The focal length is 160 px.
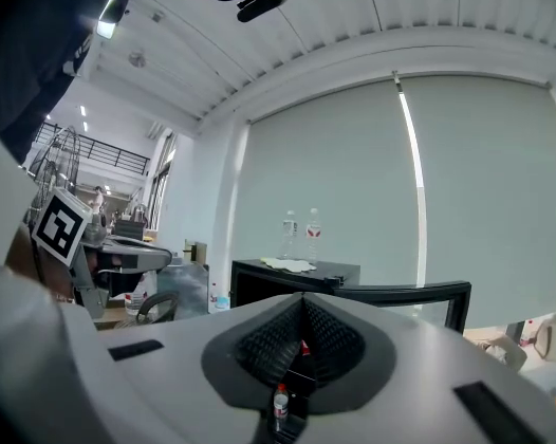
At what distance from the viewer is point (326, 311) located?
3.39 inches

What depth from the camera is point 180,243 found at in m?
2.265

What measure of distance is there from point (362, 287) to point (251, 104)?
91.90 inches

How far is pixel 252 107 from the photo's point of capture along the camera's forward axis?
6.063 feet

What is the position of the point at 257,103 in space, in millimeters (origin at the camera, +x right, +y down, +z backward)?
(-313, -1517, -1766)

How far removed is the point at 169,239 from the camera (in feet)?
8.527

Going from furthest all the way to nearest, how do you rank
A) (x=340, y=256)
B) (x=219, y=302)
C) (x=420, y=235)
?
1. (x=219, y=302)
2. (x=340, y=256)
3. (x=420, y=235)

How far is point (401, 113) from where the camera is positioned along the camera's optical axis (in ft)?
2.833

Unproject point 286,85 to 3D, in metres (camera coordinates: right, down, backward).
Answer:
(0.044, -1.523, -1.435)

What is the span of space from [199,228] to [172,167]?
2.259 meters

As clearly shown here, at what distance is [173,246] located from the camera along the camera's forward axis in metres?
2.423

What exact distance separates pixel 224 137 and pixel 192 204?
1003mm

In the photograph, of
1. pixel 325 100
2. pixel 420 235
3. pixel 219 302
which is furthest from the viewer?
pixel 219 302

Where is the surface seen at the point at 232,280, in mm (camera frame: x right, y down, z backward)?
(-169, 210, -558)

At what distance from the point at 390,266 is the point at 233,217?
65.13 inches

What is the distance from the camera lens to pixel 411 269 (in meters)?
0.757

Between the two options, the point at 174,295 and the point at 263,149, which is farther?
the point at 263,149

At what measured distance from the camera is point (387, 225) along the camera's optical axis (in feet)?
2.915

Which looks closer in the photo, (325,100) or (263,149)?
(325,100)

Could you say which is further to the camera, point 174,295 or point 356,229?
point 174,295

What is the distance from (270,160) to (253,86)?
1081mm

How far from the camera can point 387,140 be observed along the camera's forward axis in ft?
3.052

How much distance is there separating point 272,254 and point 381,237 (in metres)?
0.930
